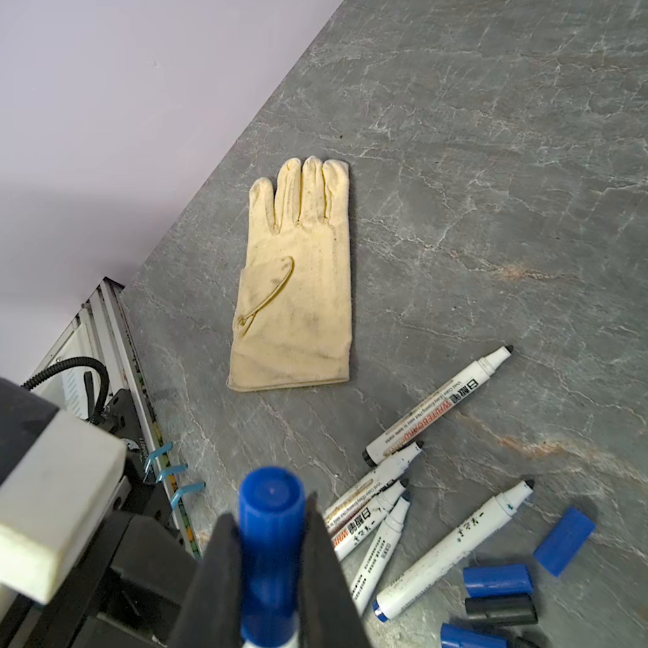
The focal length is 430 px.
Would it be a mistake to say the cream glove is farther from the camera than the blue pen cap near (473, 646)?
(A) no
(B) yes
A

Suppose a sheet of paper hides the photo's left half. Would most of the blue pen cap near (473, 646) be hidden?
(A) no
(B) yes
A

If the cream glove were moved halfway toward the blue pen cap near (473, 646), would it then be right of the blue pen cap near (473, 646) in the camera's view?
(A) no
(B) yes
A

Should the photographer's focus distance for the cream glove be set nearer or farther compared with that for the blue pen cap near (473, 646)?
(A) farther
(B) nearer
A

